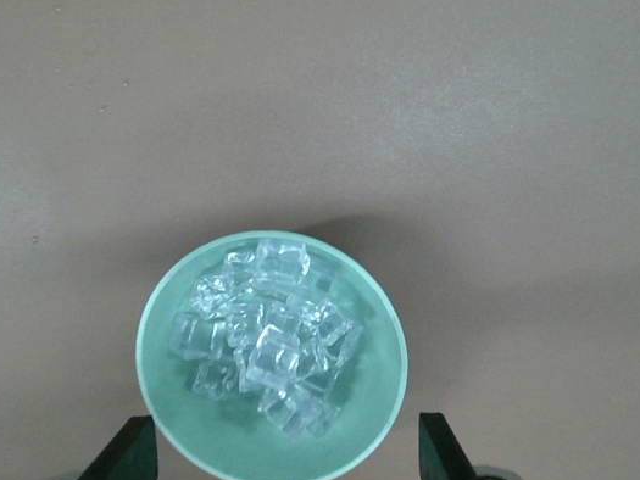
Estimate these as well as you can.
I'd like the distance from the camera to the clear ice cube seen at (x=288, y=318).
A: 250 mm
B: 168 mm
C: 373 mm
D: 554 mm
A
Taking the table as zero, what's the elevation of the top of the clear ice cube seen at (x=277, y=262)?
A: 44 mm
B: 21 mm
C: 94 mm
A
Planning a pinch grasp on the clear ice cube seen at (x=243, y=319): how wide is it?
19 mm
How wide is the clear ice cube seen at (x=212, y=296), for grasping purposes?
23 mm
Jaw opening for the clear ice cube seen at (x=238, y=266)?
16 mm
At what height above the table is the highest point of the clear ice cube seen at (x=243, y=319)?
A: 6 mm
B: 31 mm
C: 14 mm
B
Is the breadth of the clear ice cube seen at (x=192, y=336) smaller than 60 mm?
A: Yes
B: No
A
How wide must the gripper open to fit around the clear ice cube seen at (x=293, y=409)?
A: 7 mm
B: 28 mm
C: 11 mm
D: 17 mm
B
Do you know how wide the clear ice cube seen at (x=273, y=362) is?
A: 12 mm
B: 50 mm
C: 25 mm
C
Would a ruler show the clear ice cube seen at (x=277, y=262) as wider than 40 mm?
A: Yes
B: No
B
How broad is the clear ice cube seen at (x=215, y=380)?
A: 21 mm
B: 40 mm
A
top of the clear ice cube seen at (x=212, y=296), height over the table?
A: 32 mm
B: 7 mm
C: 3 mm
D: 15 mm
A
